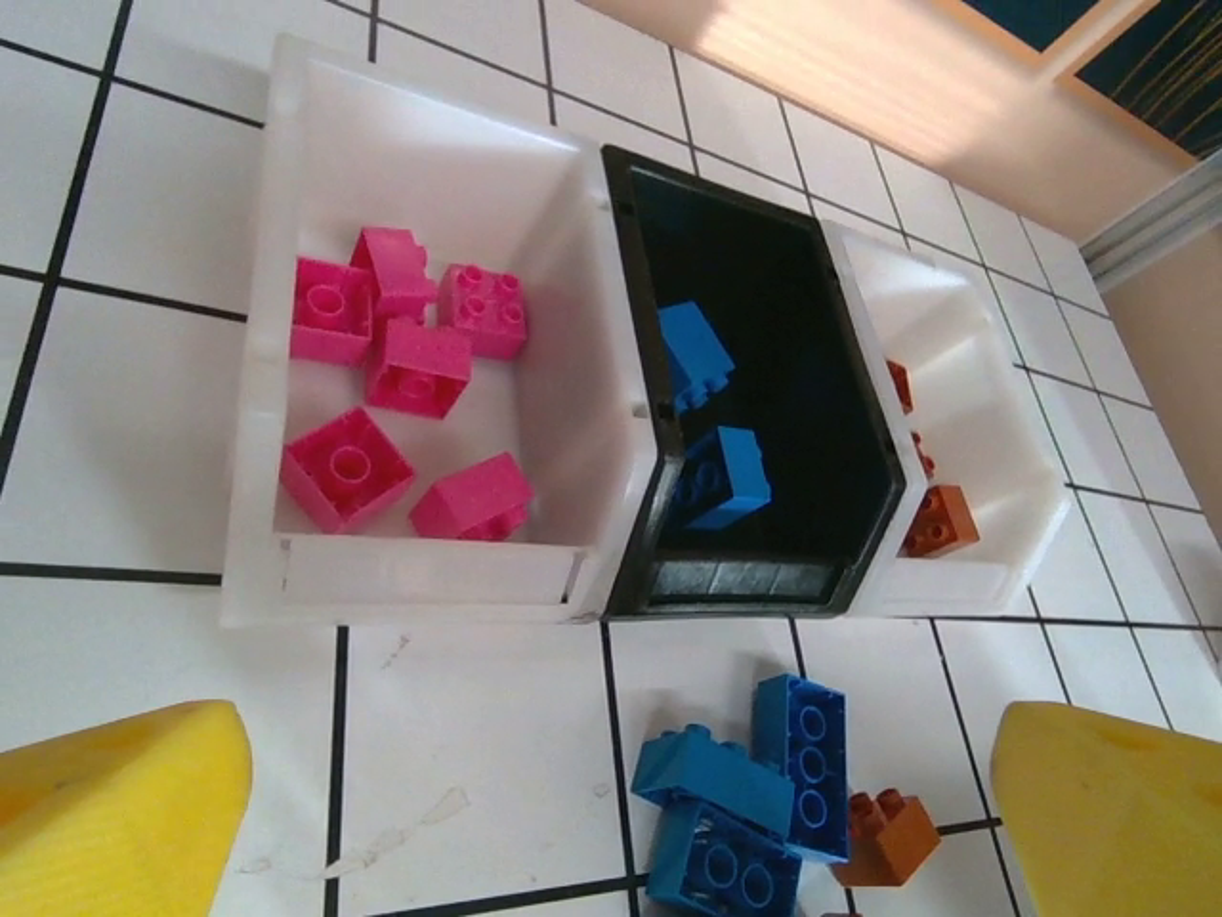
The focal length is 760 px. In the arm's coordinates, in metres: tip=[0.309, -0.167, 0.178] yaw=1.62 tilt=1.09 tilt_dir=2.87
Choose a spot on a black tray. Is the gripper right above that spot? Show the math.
Black tray: pixel (764, 583)
Where the gripper would land: (318, 837)
Error right in the image ≈ 0.144 m
Error up in the image ≈ 0.093 m
Image right, in the arm's axes = (cos(yaw), sin(yaw)) = (cos(1.62), sin(1.62)) = (-0.049, 0.999)
Image up, in the arm's axes = (-sin(yaw), cos(yaw)) = (-0.999, -0.049)
Move = error right × image right + error up × image up = 0.144 × (-0.049, 0.999) + 0.093 × (-0.999, -0.049) = (-0.100, 0.139) m
Target = tip + move = (0.309, -0.167) + (-0.100, 0.139) = (0.209, -0.028) m
Distance to move = √((-0.100)² + 0.139²) = 0.171 m
Lined up (within 0.02 m)? 0.171 ≥ 0.02, so no
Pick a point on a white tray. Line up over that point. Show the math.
White tray: pixel (993, 554)
Where the gripper would land: (318, 837)
Error right in the image ≈ 0.299 m
Error up in the image ≈ 0.138 m
Image right, in the arm's axes = (cos(yaw), sin(yaw)) = (cos(1.62), sin(1.62)) = (-0.049, 0.999)
Image up, in the arm's axes = (-sin(yaw), cos(yaw)) = (-0.999, -0.049)
Move = error right × image right + error up × image up = 0.299 × (-0.049, 0.999) + 0.138 × (-0.999, -0.049) = (-0.153, 0.292) m
Target = tip + move = (0.309, -0.167) + (-0.153, 0.292) = (0.156, 0.125) m
Distance to move = √((-0.153)² + 0.292²) = 0.330 m
Lined up already (within 0.02 m)? 0.330 ≥ 0.02, so no
